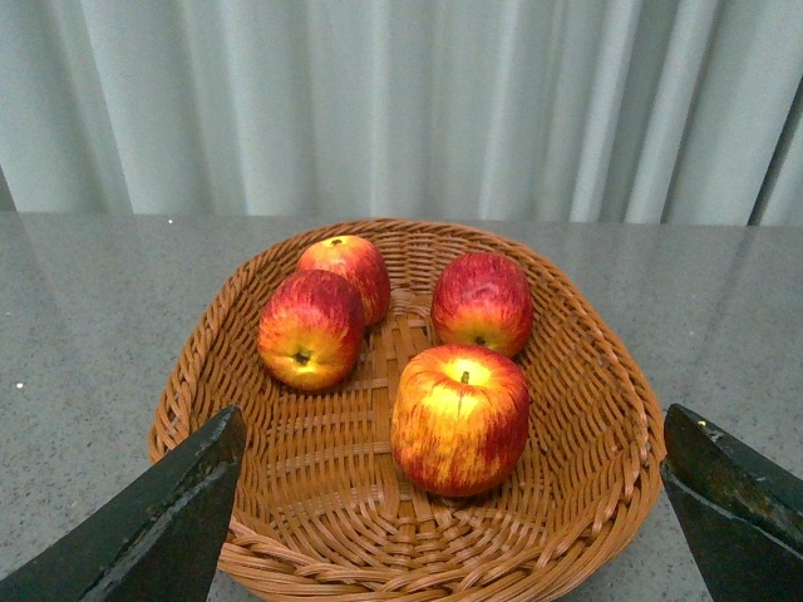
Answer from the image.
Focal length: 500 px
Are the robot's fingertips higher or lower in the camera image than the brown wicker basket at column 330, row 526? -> higher
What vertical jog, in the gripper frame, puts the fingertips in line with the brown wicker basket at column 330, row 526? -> 0.140 m down
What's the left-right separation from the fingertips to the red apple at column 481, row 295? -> 0.042 m right
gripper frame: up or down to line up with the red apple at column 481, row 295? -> down
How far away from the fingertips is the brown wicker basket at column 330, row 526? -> 0.166 m
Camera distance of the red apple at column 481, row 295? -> 0.318 m
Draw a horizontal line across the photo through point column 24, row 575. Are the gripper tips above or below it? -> above
